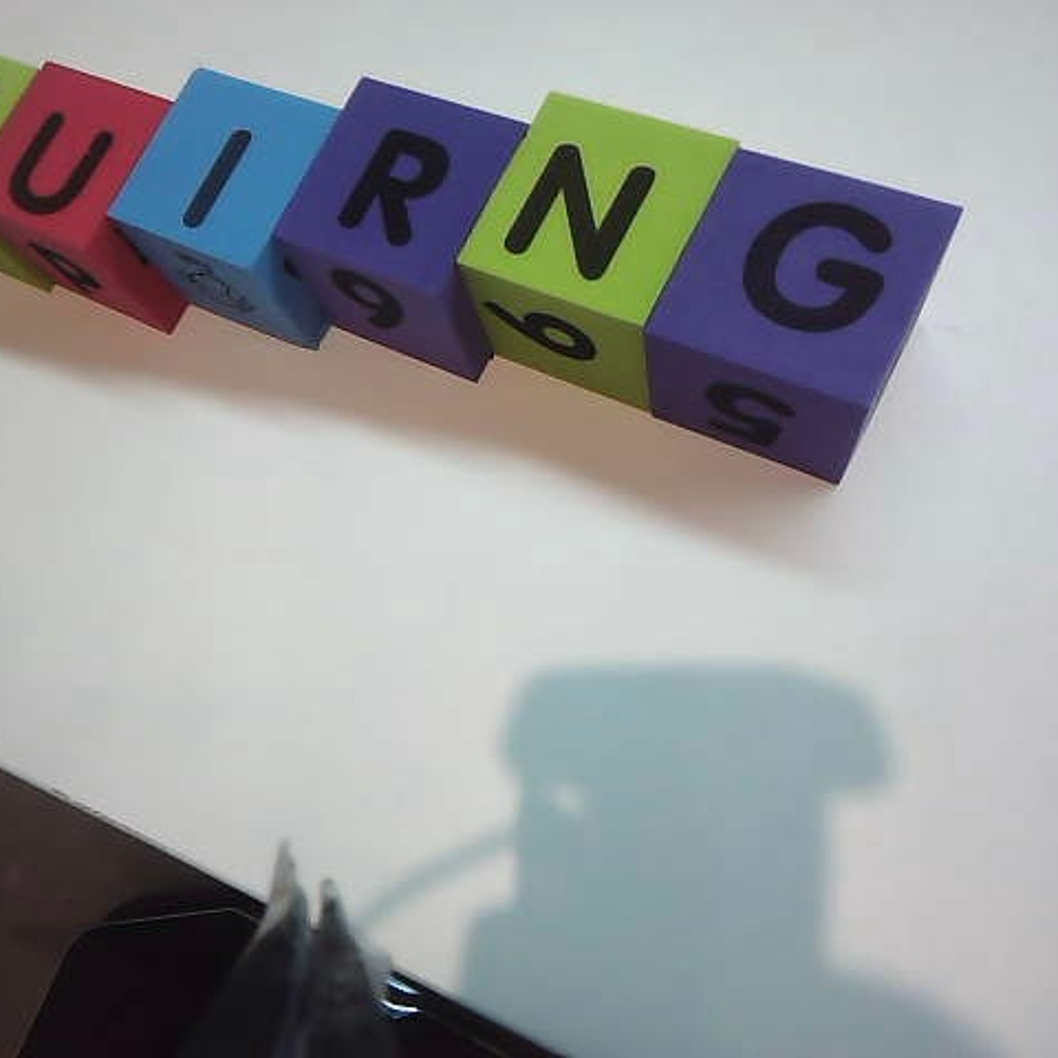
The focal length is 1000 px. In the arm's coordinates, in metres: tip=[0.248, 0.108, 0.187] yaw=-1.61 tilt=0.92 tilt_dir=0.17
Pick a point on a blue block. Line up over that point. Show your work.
Blue block: at (201, 203)
Going straight down, the gripper lands at: (548, 900)
Gap right in the image ≈ -0.080 m
Gap up in the image ≈ 0.173 m
Image right, in the arm's axes = (cos(yaw), sin(yaw)) = (cos(-1.61), sin(-1.61)) = (-0.039, -0.999)
Image up, in the arm's axes = (-sin(yaw), cos(yaw)) = (0.999, -0.039)
Move = gap right × image right + gap up × image up = -0.080 × (-0.039, -0.999) + 0.173 × (0.999, -0.039) = (0.176, 0.073) m
Target = tip + move = (0.248, 0.108) + (0.176, 0.073) = (0.424, 0.181) m
Distance to move = √(0.176² + 0.073²) = 0.191 m
Already lined up (within 0.02 m)? 0.191 ≥ 0.02, so no
